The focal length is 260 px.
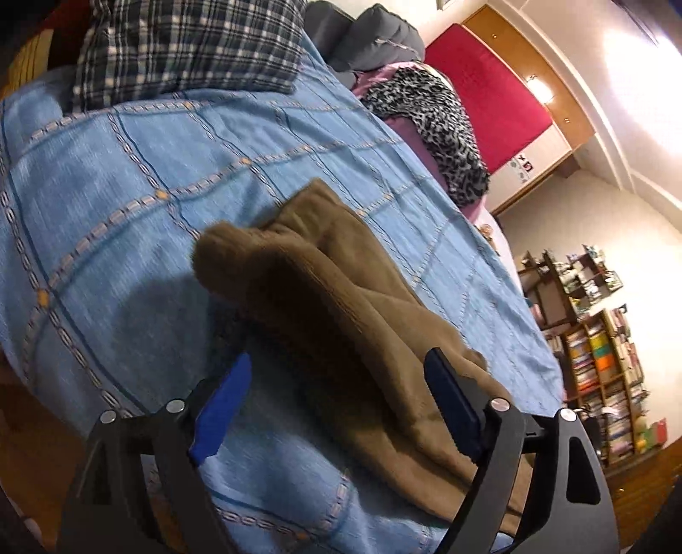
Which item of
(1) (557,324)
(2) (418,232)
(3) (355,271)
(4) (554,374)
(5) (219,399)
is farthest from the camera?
(1) (557,324)

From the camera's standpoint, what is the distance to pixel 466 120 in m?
1.048

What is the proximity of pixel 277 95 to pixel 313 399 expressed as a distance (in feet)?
1.624

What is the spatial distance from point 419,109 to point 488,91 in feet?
8.485

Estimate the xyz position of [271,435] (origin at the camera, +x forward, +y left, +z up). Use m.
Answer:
(0.143, 0.043, -0.097)

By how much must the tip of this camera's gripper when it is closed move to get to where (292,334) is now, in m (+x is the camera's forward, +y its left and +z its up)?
(0.017, 0.026, 0.005)

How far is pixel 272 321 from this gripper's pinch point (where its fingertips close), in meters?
0.040

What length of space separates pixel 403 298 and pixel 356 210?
0.155 m

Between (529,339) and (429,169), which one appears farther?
(429,169)

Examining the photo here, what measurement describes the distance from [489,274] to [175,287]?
2.439 ft

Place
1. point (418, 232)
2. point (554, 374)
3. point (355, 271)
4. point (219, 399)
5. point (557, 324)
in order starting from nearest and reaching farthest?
point (219, 399) → point (355, 271) → point (418, 232) → point (554, 374) → point (557, 324)

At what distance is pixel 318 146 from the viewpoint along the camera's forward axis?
14.99 inches

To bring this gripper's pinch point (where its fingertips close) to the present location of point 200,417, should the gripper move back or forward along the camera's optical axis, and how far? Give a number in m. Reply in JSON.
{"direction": "back", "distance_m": 0.067}

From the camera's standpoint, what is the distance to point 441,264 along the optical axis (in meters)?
0.497

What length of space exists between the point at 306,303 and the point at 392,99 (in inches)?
50.88

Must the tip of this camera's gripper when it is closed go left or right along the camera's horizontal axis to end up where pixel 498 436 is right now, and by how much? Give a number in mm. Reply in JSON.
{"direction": "right", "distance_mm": 46}

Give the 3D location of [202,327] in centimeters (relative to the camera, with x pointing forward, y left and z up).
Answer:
(14.9, 8.6, -2.8)

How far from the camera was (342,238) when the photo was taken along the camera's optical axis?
9.15 inches

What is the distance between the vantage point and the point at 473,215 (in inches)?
40.25

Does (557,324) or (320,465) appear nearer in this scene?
(320,465)

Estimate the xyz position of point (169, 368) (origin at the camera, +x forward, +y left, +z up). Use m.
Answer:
(0.123, 0.097, -0.049)

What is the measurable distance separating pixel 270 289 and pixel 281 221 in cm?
9.9

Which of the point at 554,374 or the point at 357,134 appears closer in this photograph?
the point at 357,134

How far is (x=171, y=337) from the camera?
0.131 m

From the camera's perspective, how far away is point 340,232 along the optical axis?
234 mm

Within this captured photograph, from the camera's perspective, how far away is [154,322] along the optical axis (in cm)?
12.6

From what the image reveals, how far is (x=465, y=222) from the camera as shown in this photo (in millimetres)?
647
